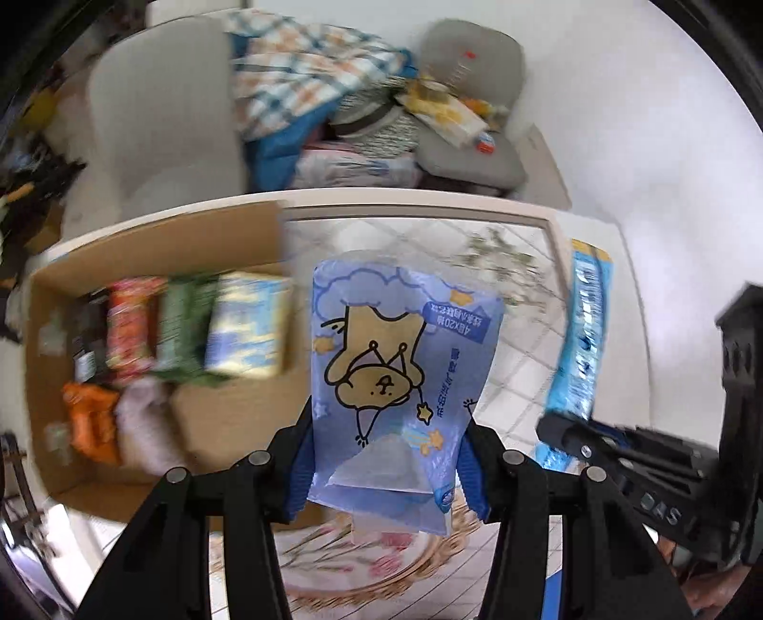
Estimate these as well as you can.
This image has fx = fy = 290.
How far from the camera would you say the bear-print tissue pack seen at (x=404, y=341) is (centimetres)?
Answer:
It's about 8.1 cm away.
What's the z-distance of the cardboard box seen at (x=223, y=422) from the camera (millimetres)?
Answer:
It's 265 mm away.
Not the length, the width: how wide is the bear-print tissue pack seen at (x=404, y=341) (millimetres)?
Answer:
Probably around 50 mm.
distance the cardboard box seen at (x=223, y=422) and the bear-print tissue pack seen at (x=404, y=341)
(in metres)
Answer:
Roughly 0.274 m.
